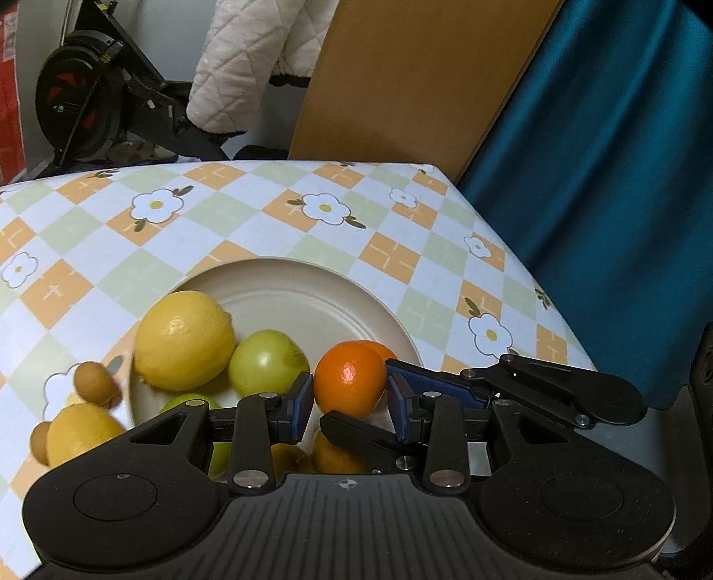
- Find the distance between the surface at (502, 219) and the camera.
- Approximately 55 centimeters
- Is the distance from the camera to the mandarin @ (350, 377) greater than the distance to the green apple @ (267, 364)? (yes/no)
- No
- What's the length of the vector from the cream plate @ (311, 294) to the lemon @ (182, 338)?
- Approximately 12 centimeters
- Roughly how far is the surface at (502, 219) from the surface at (612, 158) in the actual scene?
- Approximately 24 centimeters
- Need depth of the lemon @ (182, 338) from the camera.
- Approximately 16 centimeters
- The mandarin @ (350, 377) to the surface at (210, 156), how far?
- Approximately 97 centimeters
- What depth would a depth sensor at the camera report for the cream plate @ (311, 294)?
- Approximately 26 centimeters
